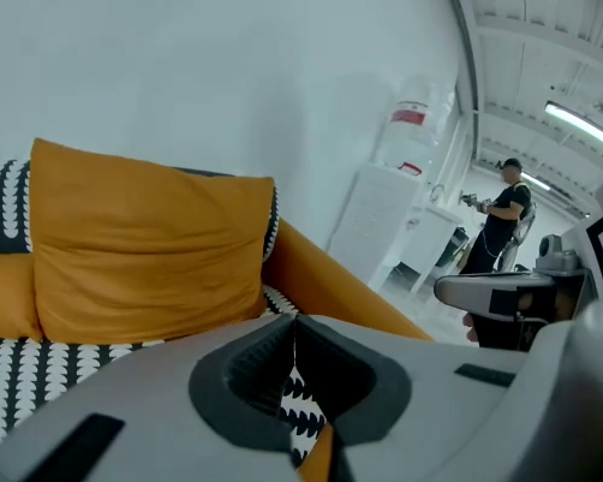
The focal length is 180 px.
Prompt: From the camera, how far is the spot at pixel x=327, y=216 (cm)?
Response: 89.1 cm

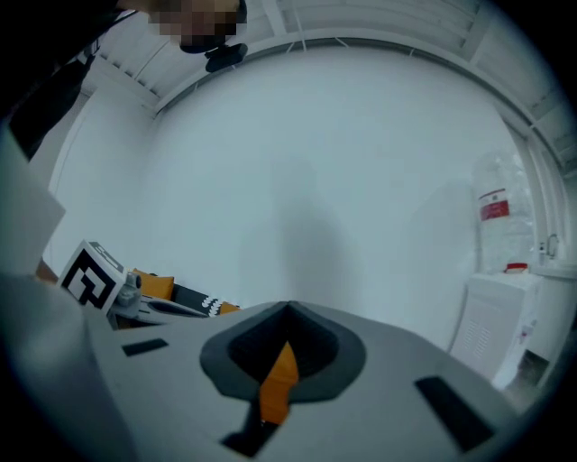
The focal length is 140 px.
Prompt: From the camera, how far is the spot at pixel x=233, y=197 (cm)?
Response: 63.3 cm

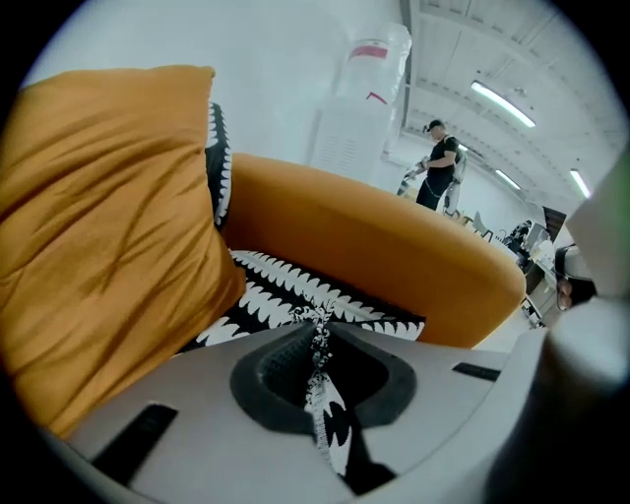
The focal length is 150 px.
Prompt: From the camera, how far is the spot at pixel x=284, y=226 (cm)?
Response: 25.6 cm

